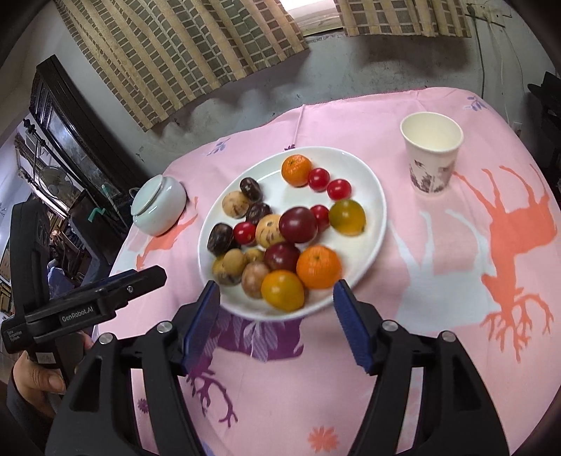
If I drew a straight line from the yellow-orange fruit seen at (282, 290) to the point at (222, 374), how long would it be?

14 centimeters.

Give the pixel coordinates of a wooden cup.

No wooden cup visible.

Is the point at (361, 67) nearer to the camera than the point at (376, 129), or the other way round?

The point at (376, 129).

